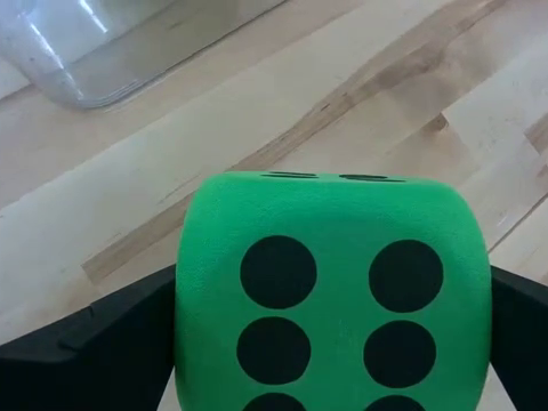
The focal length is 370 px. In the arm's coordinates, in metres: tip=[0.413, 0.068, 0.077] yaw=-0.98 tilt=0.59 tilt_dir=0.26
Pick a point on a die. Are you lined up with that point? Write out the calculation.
Die: pixel (332, 306)
Where the gripper would land: (330, 273)
Error right in the picture ≈ -0.008 m
Error up in the picture ≈ -0.008 m
Picture right, in the arm's axes = (cos(yaw), sin(yaw)) = (cos(-0.98), sin(-0.98)) = (0.557, -0.830)
Picture up, in the arm's axes = (-sin(yaw), cos(yaw)) = (0.830, 0.557)
Move = error right · picture right + error up · picture up = -0.008 · (0.557, -0.830) + (-0.008) · (0.830, 0.557) = (-0.011, 0.002) m
New position = tip + move = (0.413, 0.068) + (-0.011, 0.002) = (0.402, 0.070) m
Length of the move = √((-0.011)² + 0.002²) = 0.011 m
Lined up (within 0.02 m)? 0.011 < 0.02, so yes
